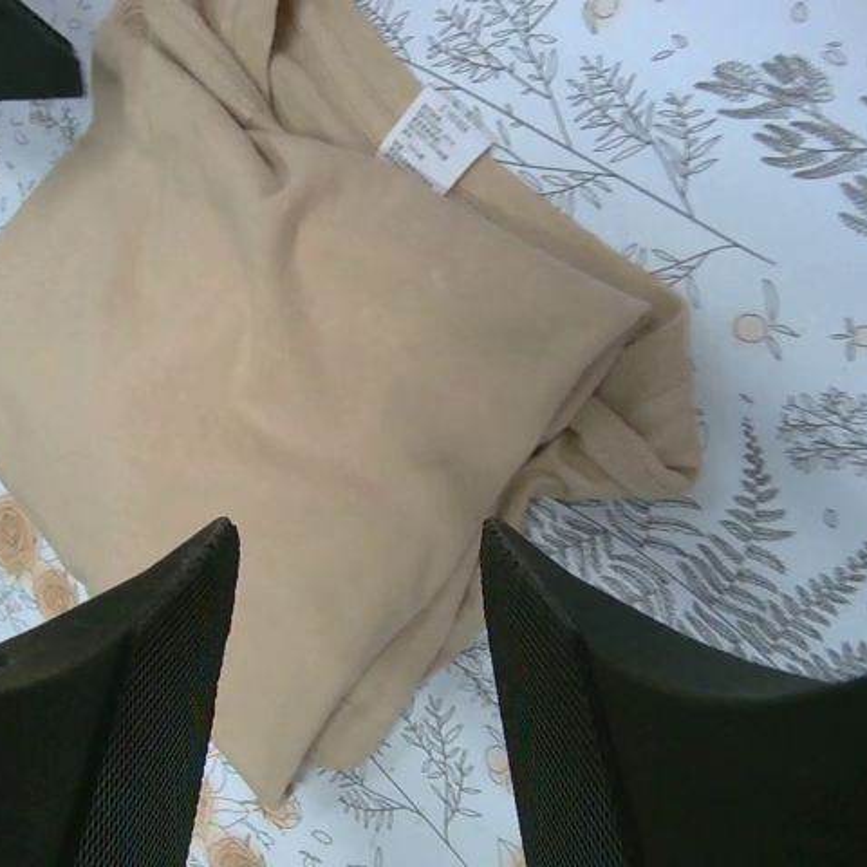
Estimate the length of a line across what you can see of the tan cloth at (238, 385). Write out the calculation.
Physical size ≈ 22.4 cm
Edges: (52, 542), (498, 166)
Apparent size = √((498 − 52)² + (542 − 166)²) = 583 px
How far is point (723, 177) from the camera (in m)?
0.201
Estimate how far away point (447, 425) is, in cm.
21.1
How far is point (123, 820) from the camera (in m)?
0.080
